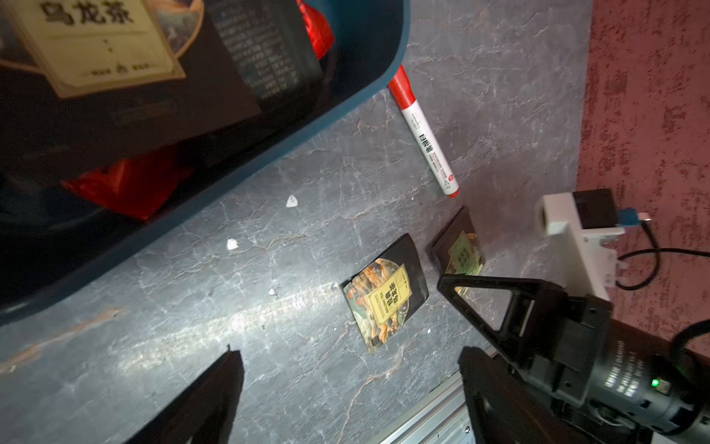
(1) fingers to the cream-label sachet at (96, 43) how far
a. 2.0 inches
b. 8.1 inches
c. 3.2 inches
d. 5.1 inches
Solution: d
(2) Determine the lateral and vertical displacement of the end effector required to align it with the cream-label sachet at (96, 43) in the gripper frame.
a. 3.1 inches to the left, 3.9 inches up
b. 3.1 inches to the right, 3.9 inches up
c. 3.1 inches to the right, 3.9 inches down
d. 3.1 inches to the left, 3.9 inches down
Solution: a
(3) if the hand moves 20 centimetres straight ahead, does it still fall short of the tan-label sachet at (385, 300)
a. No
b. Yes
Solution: a
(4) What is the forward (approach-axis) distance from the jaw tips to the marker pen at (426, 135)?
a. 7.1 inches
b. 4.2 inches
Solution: a
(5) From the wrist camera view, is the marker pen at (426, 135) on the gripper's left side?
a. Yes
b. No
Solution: b
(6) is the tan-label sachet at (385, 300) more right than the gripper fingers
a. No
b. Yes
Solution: b
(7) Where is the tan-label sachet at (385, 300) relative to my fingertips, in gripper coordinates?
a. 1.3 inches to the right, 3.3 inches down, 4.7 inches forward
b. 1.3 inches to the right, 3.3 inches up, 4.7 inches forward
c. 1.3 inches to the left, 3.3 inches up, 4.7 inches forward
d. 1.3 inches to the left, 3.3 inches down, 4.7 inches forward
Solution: a
